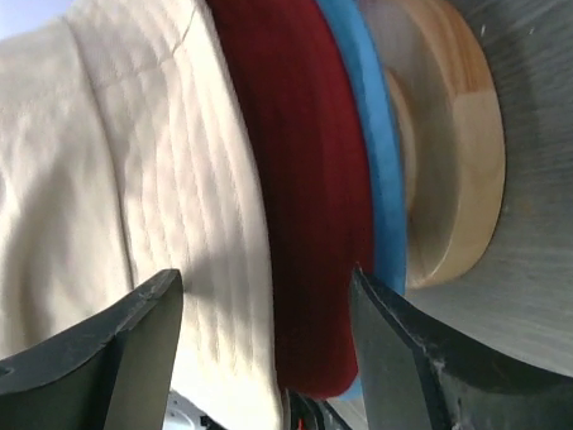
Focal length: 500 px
Relative to the camera, is the light blue hat at (375, 149) closer or farther than the wooden stand at (449, 149)?
Closer.
In the photo, is the dark red hat at (310, 165) further right or further left than the wooden stand at (449, 149)?
Left.
Keeping the gripper fixed, which way in the image must the light blue hat at (375, 149) be moved to line up with it: left or right?
Left.
Would the gripper's fingertips pass the dark red hat at (310, 165) on a forward move of 1.1 cm? Write 1 for yes and 0 for no.
0
